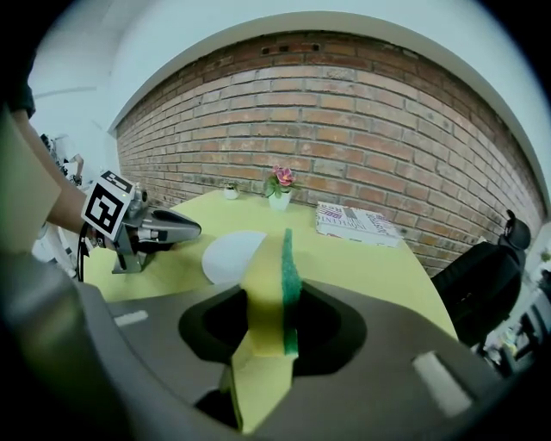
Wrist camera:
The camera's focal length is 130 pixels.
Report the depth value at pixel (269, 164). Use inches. 19.3
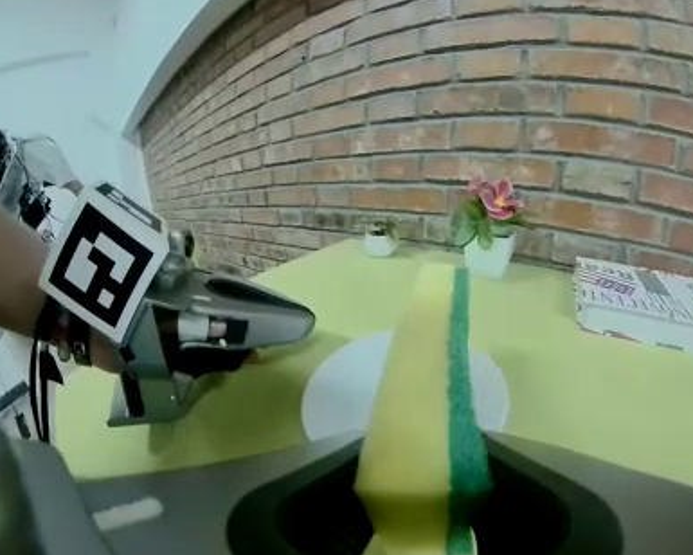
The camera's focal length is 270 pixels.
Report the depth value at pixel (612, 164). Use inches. 10.0
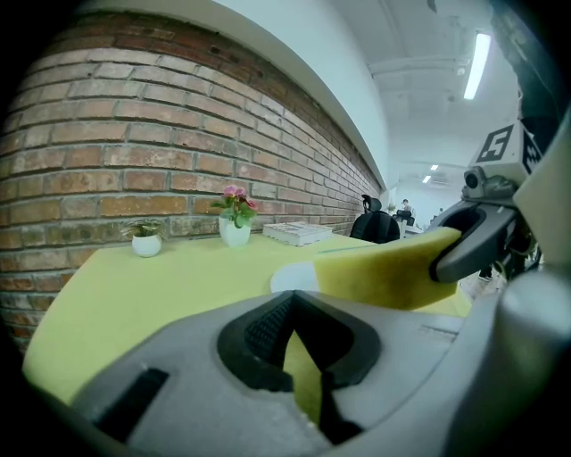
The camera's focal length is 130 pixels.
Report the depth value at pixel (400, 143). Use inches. 82.1
